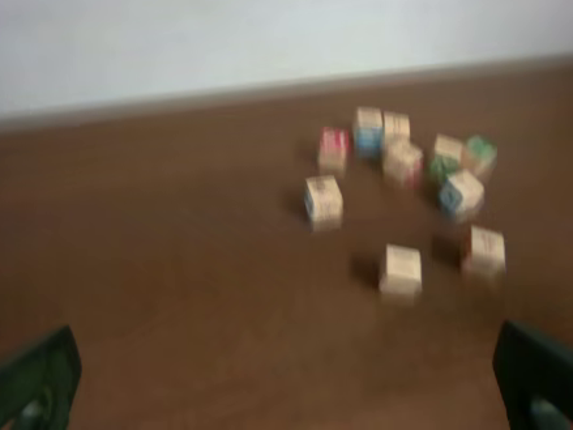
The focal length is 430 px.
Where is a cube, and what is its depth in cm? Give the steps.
Pixel: (324, 200)
Endpoints: (320, 176), (327, 228)
Apparent size = sqrt((327 - 320)^2 + (228 - 176)^2) = 52 px
Actual size: about 5.4 cm
Distance = focal length * actual size / apparent size = 430 * 5.4 / 52 = 44.7 cm
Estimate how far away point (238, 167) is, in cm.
48.5
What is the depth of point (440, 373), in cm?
34.3
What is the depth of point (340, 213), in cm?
45.0
